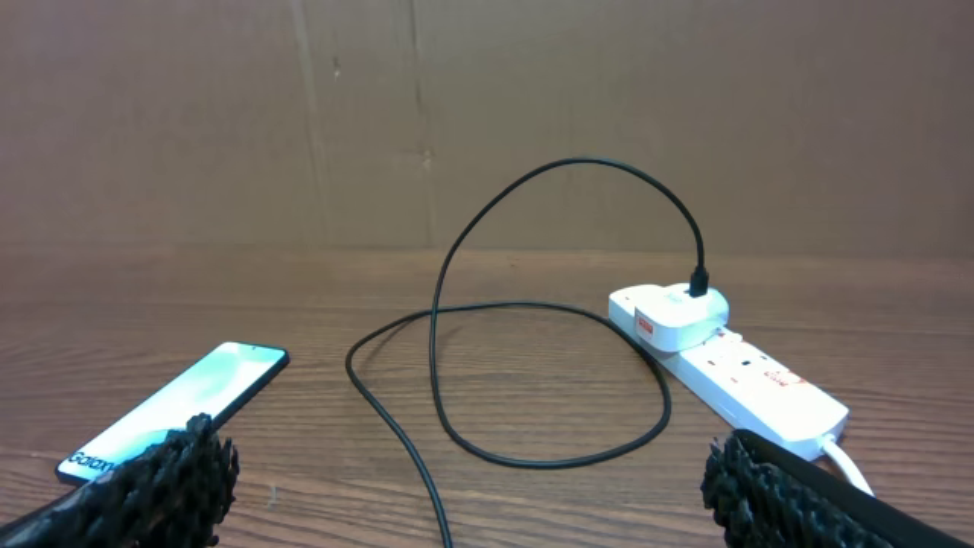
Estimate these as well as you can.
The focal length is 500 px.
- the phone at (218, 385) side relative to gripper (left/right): Left
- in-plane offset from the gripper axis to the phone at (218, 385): Left 21.6 cm, down 17.9 cm
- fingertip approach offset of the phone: 25.1 cm
